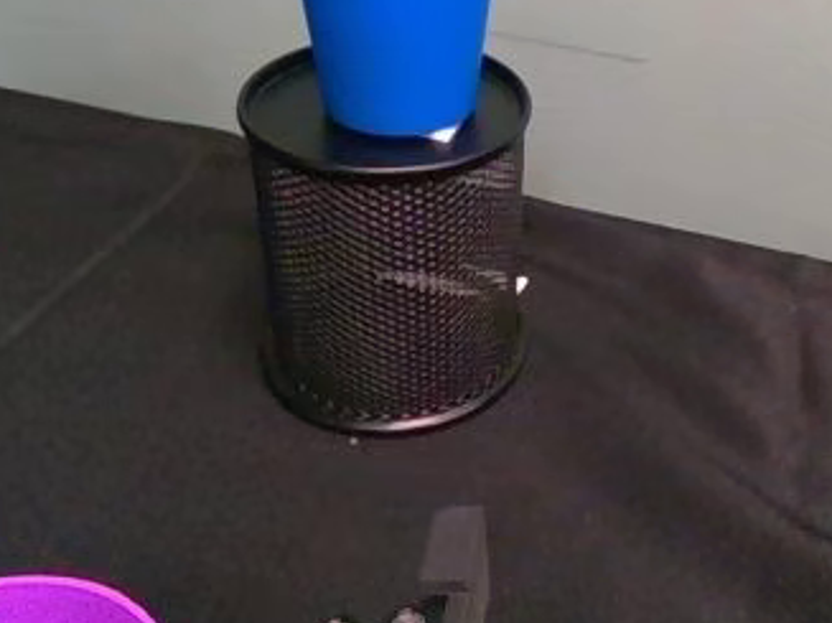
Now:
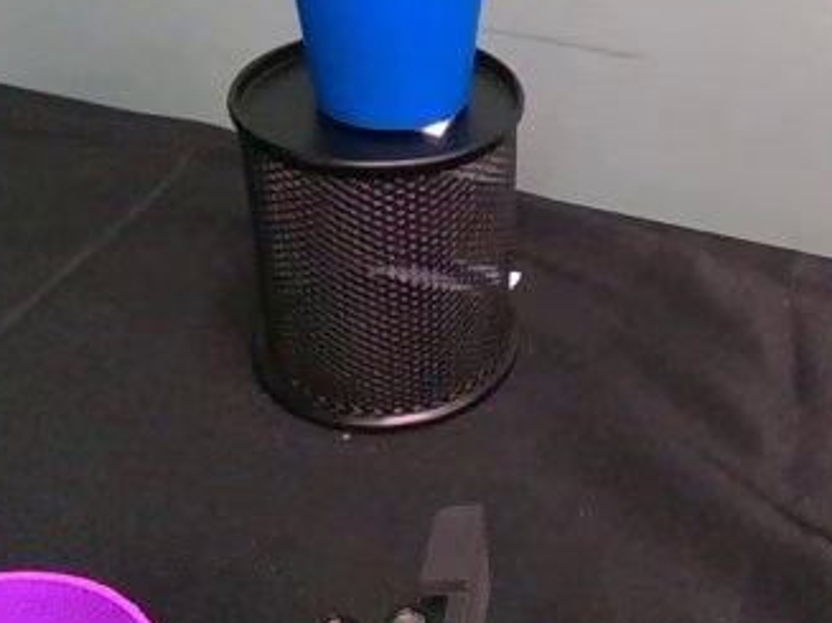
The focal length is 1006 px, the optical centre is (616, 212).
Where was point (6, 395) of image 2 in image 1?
[17, 399]
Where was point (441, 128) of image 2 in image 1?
[448, 134]
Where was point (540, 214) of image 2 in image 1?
[547, 219]
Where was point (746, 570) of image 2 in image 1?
[752, 575]
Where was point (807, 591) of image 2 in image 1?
[813, 596]
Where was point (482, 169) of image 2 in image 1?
[489, 174]
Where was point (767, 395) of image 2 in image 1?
[773, 400]
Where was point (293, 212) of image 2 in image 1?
[301, 218]
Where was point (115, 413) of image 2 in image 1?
[125, 417]
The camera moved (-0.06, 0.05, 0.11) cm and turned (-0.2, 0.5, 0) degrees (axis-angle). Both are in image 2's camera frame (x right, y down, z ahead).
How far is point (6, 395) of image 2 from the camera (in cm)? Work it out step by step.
Match in image 1: (17, 399)
Lens distortion: small
Corrected for the turn = (17, 399) rotated by (0.2, -0.5, 0) degrees = (5, 396)
Shift in x = 5 - 6 = -1 px, too small to triangulate
Depth: about 30.8 cm
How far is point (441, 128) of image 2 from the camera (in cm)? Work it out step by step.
Match in image 1: (448, 134)
Lens distortion: small
Corrected for the turn = (448, 134) rotated by (0.2, -0.5, 0) degrees = (439, 130)
Shift in x = 439 - 441 = -2 px, too small to triangulate
Depth: about 27.8 cm
